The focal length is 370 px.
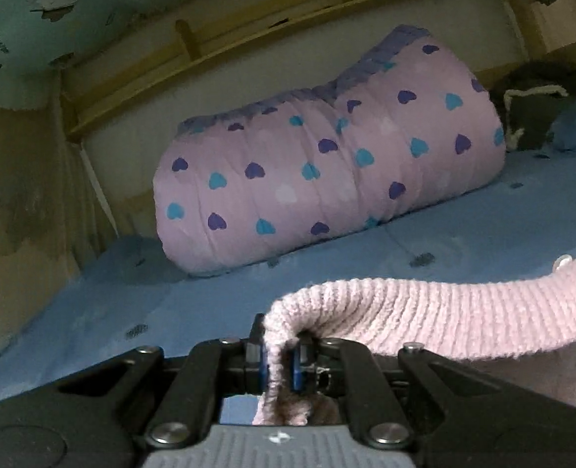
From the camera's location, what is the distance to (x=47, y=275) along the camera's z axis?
3.437ft

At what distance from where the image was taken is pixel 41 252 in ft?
3.42

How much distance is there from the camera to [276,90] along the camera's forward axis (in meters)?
1.25

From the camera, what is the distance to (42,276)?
3.365 feet

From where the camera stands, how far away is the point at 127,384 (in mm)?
75

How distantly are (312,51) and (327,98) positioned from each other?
0.43 meters

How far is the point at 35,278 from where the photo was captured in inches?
38.86

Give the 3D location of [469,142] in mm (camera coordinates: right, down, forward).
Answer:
(392, -198, 710)

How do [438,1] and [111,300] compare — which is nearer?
[111,300]

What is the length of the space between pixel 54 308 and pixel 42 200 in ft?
1.28

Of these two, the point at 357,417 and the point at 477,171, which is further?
the point at 477,171

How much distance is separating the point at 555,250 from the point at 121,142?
1472 millimetres

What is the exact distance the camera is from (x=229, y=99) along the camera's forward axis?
1.27 meters

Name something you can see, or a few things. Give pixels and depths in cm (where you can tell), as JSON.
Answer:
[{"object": "bed", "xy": [479, 233], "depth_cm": 59.8}, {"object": "pink cardigan", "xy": [454, 317]}, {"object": "rolled pink quilt", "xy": [330, 184], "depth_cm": 76.3}]

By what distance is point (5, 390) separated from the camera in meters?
0.58

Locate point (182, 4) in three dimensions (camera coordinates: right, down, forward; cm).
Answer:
(-37.1, -82.0, 109.2)

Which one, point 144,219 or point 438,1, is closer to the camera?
point 438,1

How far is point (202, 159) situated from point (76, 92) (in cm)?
93.2
